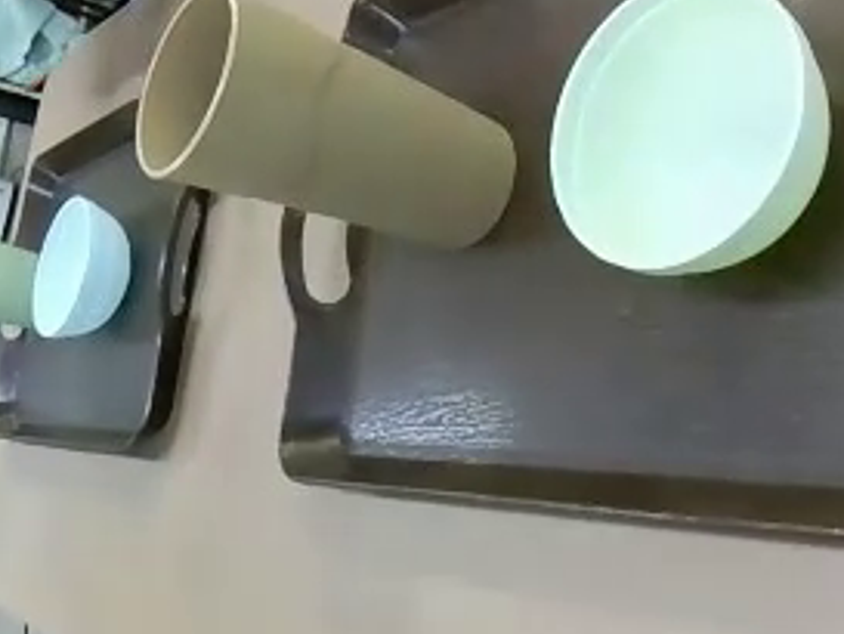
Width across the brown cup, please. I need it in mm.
72 mm
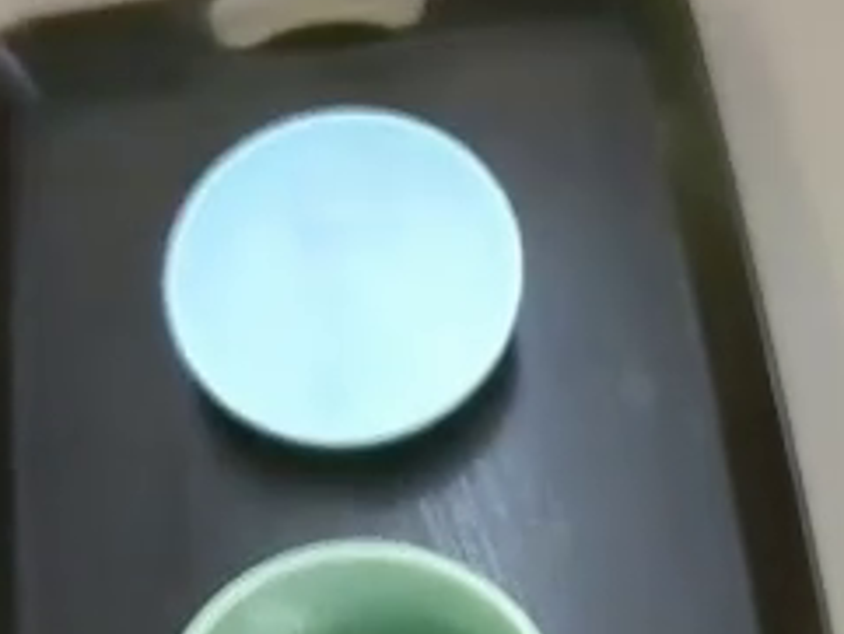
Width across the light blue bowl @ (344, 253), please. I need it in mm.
113 mm
